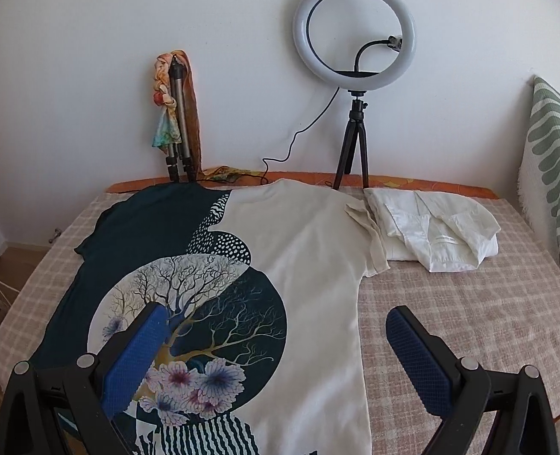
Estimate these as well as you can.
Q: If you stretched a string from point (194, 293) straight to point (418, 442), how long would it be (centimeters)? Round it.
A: Looks like 33 cm.
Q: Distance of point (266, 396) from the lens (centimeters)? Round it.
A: Estimated at 23 cm.
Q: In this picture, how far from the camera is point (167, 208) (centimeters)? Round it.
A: Close to 52 cm.
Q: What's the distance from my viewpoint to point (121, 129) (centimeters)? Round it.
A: Around 59 cm.
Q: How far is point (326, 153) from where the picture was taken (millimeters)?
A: 625 mm or so.
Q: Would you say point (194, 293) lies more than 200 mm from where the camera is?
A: Yes.
